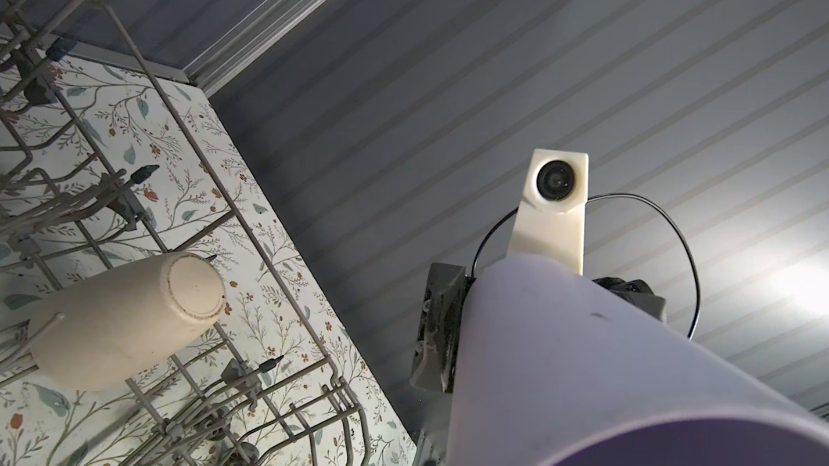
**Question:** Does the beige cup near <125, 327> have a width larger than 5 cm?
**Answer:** yes

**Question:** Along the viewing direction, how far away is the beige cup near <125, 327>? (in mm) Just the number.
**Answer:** 258

